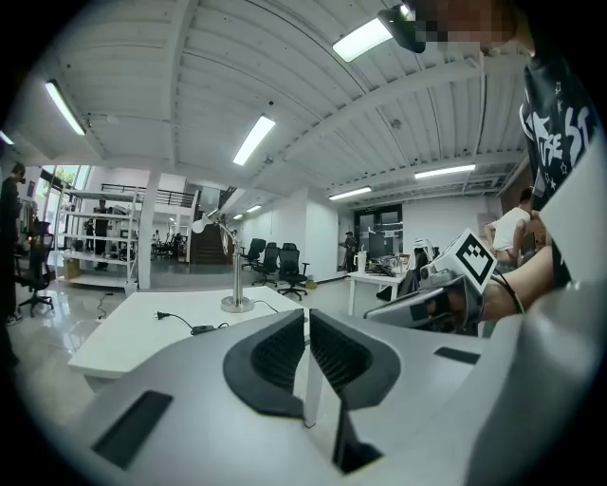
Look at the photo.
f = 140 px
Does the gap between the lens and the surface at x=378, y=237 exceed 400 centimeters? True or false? false
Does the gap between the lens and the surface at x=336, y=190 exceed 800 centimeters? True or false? false
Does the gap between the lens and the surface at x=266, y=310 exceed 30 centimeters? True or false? true
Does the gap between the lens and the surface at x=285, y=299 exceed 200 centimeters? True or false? false
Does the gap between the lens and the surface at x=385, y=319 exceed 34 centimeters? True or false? false
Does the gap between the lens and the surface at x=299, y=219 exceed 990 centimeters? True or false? false
